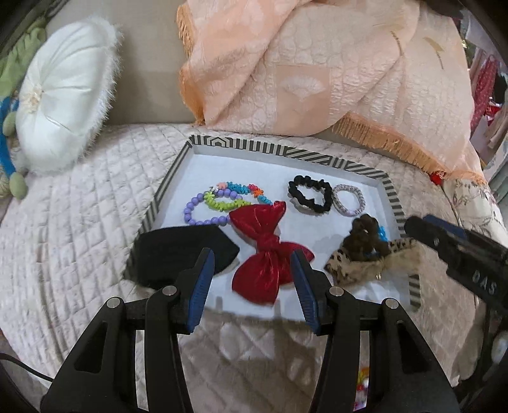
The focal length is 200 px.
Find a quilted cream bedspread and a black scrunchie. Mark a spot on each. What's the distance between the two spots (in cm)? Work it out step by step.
Quilted cream bedspread: at (231, 347), depth ~ 15.2 cm
Black scrunchie: at (318, 185), depth ~ 27.0 cm
Offset in the image plane ~ 20.1 cm
Depth offset = 27.0 - 15.2 = 11.8 cm
Distance = sqrt(offset in the image plane**2 + depth offset**2) = sqrt(20.1**2 + 11.8**2) = 23.3 cm
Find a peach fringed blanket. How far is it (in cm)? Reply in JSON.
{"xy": [378, 71], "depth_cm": 22.1}
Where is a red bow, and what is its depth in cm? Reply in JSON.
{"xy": [258, 278], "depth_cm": 17.8}
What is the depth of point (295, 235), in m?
0.229
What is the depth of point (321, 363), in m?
0.143
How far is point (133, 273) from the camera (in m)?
0.152
